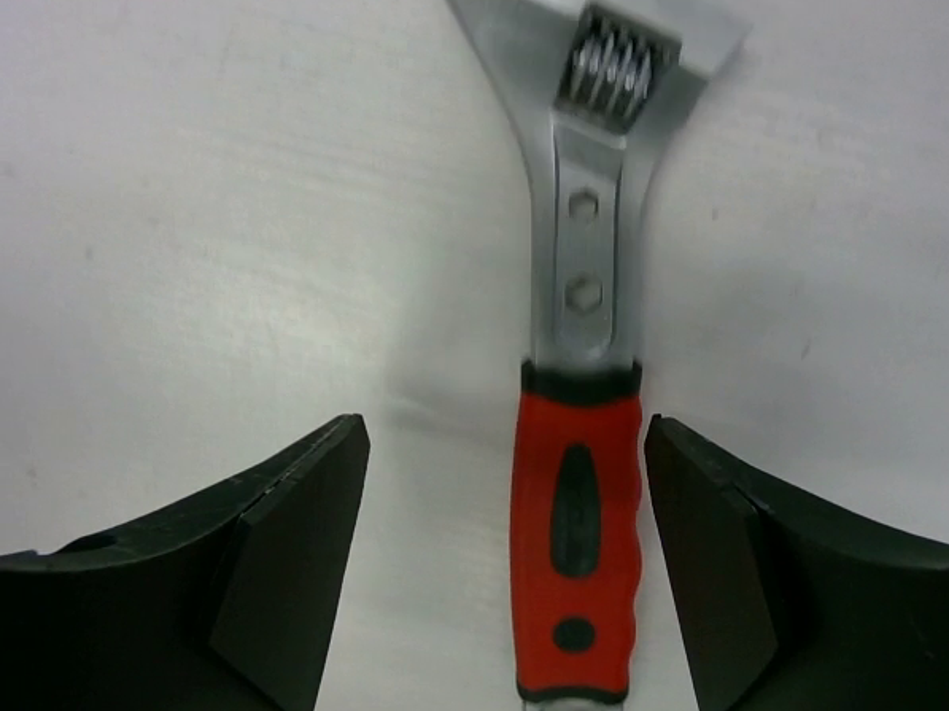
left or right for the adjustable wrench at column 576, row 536 Right, I think.
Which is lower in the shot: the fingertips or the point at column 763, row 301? In the shot, the fingertips appear lower than the point at column 763, row 301.
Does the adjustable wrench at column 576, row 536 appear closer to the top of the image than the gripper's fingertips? No.
